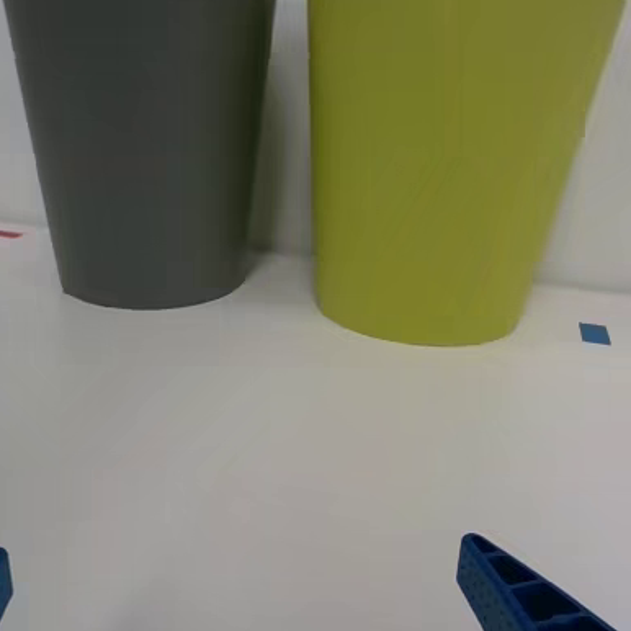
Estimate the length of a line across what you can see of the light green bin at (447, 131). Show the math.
Actual size ≈ 16.7 cm
Edge pixels: (313, 150), (574, 150)
Apparent size = 574 - 313 = 261 px
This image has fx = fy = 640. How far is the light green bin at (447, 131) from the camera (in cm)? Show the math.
Distance = focal length · actual size / apparent size = 640 · 16.7 / 261 = 41.0 cm
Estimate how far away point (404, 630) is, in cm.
22.8
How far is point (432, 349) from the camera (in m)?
0.442
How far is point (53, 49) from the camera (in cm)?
41.0
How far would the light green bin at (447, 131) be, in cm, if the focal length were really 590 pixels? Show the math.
Distance = focal length · actual size / apparent size = 590 · 16.7 / 261 = 37.8 cm
